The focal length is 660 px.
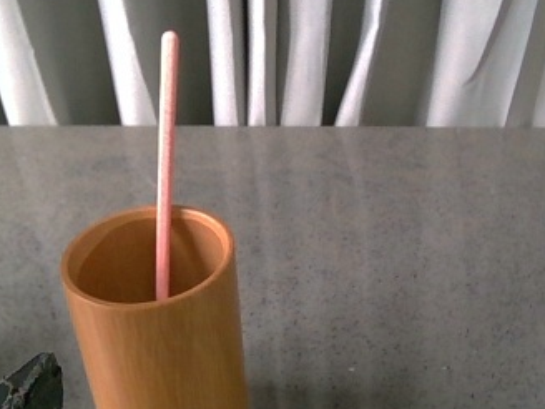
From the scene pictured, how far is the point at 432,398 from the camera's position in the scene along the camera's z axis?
0.39 m

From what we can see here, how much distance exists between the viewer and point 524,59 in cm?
64.0

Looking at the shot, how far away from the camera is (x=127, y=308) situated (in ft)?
0.90

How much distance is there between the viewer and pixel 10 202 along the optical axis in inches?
23.55

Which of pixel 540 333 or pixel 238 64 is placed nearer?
pixel 540 333

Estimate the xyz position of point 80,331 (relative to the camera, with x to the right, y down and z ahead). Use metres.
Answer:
(-0.087, 0.058, 0.301)

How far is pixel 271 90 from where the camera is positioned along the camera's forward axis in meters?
0.69

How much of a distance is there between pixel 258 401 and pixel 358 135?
0.37 metres

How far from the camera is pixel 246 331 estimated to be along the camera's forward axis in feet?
1.47

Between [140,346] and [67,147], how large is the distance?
1.469 feet

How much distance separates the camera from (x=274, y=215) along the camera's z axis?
1.862 feet

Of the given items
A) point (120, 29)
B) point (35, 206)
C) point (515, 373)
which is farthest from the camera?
point (120, 29)

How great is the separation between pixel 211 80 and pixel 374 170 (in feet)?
0.67

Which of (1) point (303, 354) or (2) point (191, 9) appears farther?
(2) point (191, 9)

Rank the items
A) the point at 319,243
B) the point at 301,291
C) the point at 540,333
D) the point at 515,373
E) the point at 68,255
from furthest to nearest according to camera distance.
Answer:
1. the point at 319,243
2. the point at 301,291
3. the point at 540,333
4. the point at 515,373
5. the point at 68,255

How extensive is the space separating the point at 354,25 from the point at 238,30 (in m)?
0.12

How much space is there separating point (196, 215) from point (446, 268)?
23.9cm

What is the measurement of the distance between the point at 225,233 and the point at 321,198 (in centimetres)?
28.0

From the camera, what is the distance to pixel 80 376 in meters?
0.42

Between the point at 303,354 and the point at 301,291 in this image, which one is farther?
the point at 301,291

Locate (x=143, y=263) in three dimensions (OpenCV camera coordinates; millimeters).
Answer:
(-68, 31, 349)

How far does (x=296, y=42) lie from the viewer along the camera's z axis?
2.159ft

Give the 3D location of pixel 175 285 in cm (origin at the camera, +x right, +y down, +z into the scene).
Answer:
(-5.3, 4.4, 35.9)
